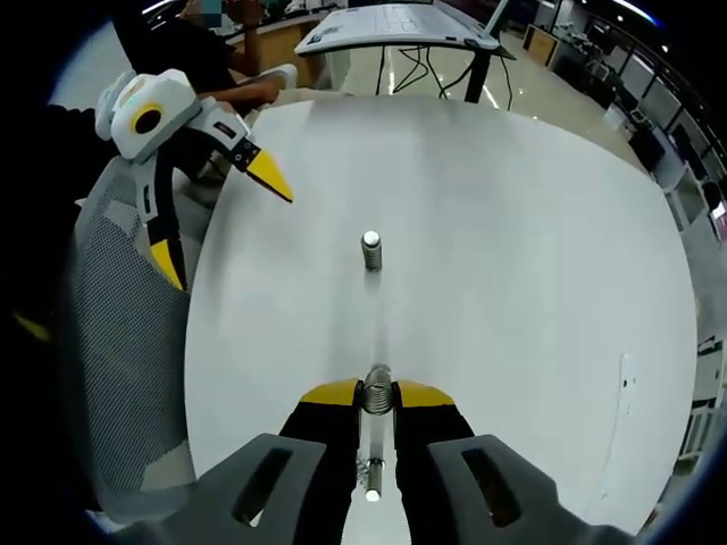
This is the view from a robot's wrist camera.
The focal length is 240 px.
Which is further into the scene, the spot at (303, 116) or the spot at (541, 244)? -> The spot at (303, 116) is farther.
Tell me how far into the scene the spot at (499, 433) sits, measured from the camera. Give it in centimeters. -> The spot at (499, 433) sits about 17.7 cm away.
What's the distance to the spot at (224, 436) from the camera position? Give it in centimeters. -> Roughly 18.1 cm.
